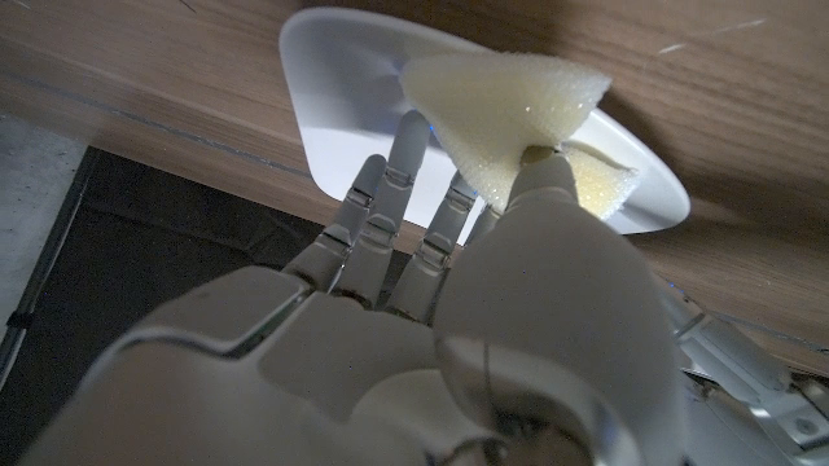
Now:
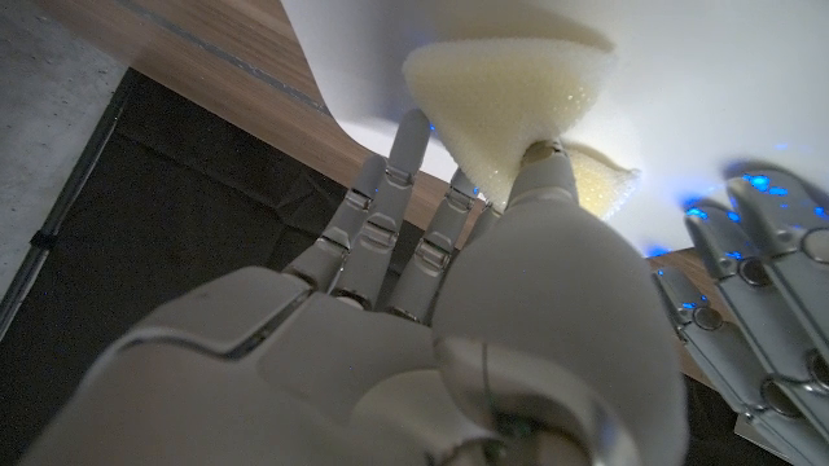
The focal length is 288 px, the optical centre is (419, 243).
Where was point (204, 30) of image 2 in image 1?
[172, 122]
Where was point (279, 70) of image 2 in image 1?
[231, 142]
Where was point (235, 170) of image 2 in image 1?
[202, 221]
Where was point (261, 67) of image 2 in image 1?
[218, 141]
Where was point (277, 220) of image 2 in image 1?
[248, 259]
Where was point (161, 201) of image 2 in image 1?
[133, 262]
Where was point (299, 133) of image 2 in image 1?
[255, 182]
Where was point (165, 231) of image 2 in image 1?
[141, 289]
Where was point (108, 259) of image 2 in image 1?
[86, 326]
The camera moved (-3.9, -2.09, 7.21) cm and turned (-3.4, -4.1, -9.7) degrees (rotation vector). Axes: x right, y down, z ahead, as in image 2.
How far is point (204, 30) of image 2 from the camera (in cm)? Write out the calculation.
In image 1: (172, 122)
Lens distortion: small, but non-square pixels can throw off triangulation
Depth by eye ~ 17.0 cm
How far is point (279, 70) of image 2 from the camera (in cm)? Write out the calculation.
In image 1: (231, 142)
Lens distortion: small, but non-square pixels can throw off triangulation
Depth by eye ~ 16.9 cm
